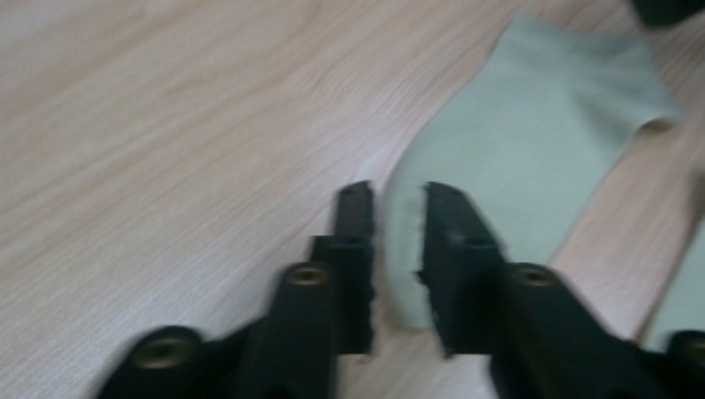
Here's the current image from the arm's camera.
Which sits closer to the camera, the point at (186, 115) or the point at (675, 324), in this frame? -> the point at (675, 324)
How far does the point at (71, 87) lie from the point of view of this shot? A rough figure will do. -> 19 centimeters
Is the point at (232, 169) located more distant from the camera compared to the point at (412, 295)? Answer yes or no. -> yes
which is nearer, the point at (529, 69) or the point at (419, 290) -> the point at (419, 290)
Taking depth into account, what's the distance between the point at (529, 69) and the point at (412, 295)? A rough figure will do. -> 14 centimeters
